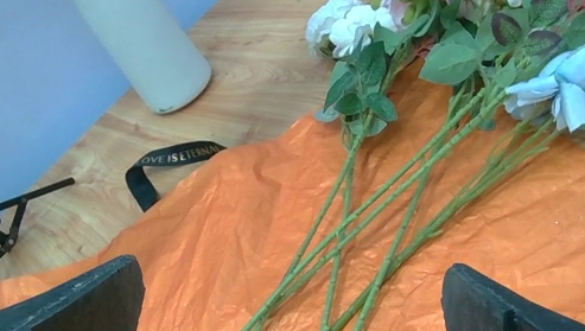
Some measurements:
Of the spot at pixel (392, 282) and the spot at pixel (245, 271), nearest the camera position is the spot at pixel (392, 282).
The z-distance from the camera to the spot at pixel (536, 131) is 36.6 cm.
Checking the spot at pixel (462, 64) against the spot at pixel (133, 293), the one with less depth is the spot at pixel (133, 293).
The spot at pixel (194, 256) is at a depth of 45.1 cm.
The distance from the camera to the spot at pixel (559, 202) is 34.0 cm.
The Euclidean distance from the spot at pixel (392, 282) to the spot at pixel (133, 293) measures 24.5 cm.
